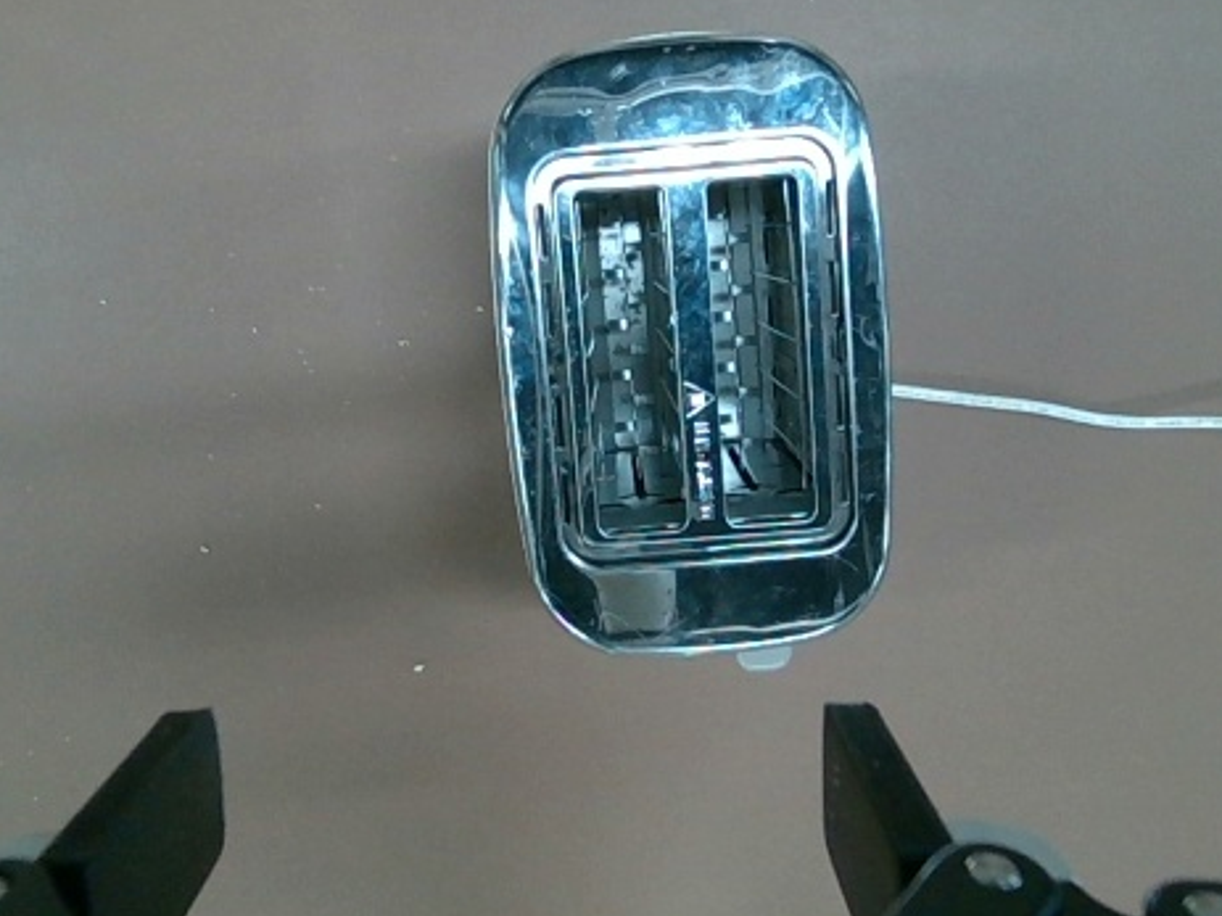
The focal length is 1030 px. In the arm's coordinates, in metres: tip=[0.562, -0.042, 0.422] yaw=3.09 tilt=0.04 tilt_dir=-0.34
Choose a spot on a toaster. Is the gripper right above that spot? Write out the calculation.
Toaster: at (695, 344)
Going straight down, the gripper lands at: (580, 435)
Error right in the image ≈ 0.046 m
Error up in the image ≈ 0.036 m
Image right, in the arm's axes = (cos(yaw), sin(yaw)) = (cos(3.09), sin(3.09)) = (-0.999, 0.052)
Image up, in the arm's axes = (-sin(yaw), cos(yaw)) = (-0.052, -0.999)
Move = error right × image right + error up × image up = 0.046 × (-0.999, 0.052) + 0.036 × (-0.052, -0.999) = (-0.048, -0.034) m
Target = tip + move = (0.562, -0.042) + (-0.048, -0.034) = (0.514, -0.076) m
Distance to move = √((-0.048)² + (-0.034)²) = 0.059 m
Lined up (within 0.02 m)? 0.059 ≥ 0.02, so no
